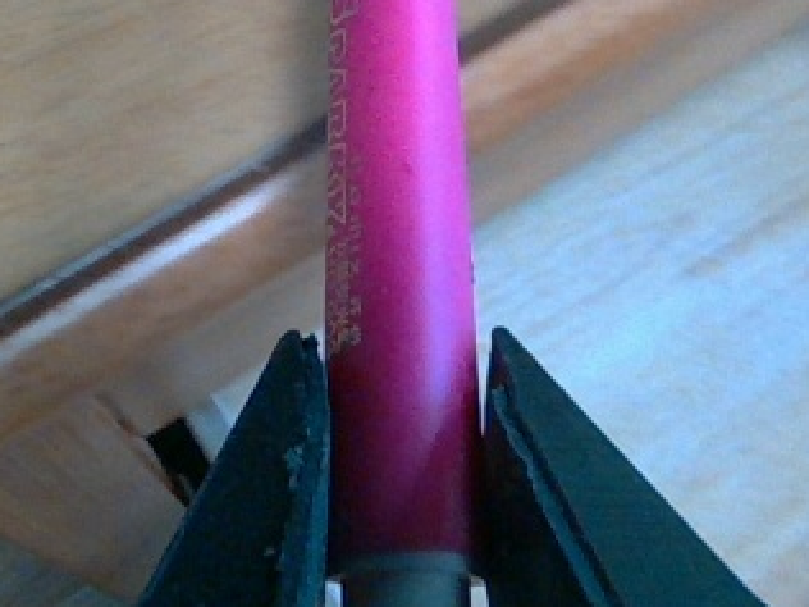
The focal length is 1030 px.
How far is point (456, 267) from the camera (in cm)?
10.2
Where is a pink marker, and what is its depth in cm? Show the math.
Location: (398, 162)
Endpoints: (327, 134), (460, 131)
Apparent size = sqrt((460 - 327)^2 + (134 - 131)^2) = 133 px
Physical size ≈ 1.4 cm
Distance from the camera = focal length * physical size / apparent size = 1030 * 1.4 / 133 = 10.8 cm
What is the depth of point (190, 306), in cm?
14.4
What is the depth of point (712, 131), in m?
0.36
